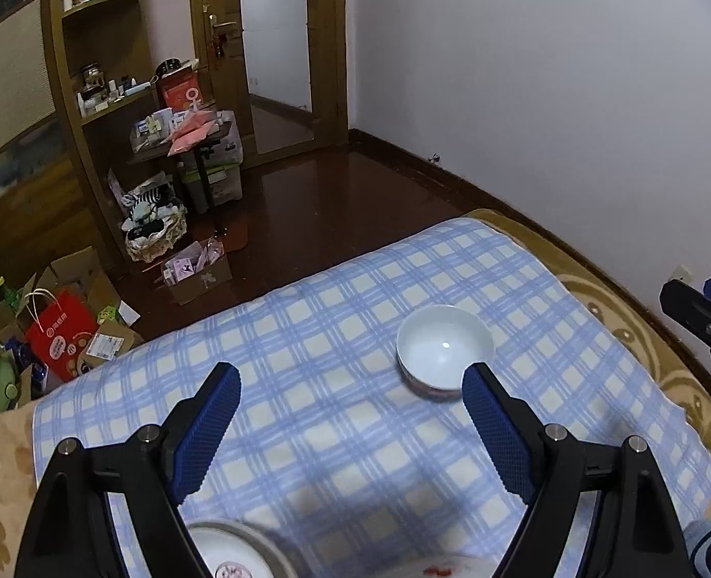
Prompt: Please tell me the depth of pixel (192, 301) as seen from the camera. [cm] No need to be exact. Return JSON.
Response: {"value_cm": 104}

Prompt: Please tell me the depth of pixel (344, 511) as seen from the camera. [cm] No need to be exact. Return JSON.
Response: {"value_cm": 26}

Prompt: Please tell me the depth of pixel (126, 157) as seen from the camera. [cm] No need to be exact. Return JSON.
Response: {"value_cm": 102}

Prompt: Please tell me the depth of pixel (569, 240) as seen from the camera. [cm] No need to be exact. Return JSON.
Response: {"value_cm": 112}

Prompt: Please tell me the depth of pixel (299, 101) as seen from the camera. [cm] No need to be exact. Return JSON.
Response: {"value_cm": 176}

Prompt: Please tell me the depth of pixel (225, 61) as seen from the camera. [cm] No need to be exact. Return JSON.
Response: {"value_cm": 128}

